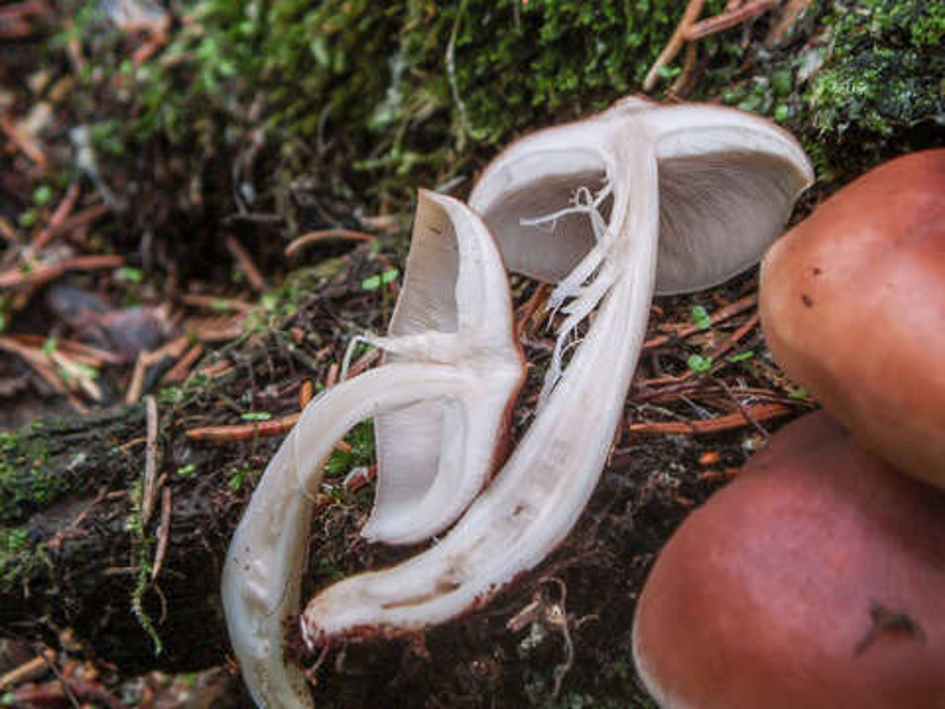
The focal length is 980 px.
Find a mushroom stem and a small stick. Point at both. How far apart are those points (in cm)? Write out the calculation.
Mushroom stem: pixel (530, 467), depth ≈ 13.4 cm
Small stick: pixel (715, 422), depth ≈ 14.3 cm
Difference across the image ≈ 2.8 cm
Depth difference = 14.3 - 13.4 = 0.9 cm
Total distance = sqrt(difference across the image^2 + depth difference^2) = sqrt(2.8^2 + 0.9^2) = 2.9 cm
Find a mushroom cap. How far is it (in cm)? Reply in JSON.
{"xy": [693, 188], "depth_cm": 15.6}
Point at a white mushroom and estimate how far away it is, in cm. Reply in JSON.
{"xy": [617, 264], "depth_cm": 14.3}
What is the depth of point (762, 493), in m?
0.121
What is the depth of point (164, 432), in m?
0.167
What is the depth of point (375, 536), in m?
0.140
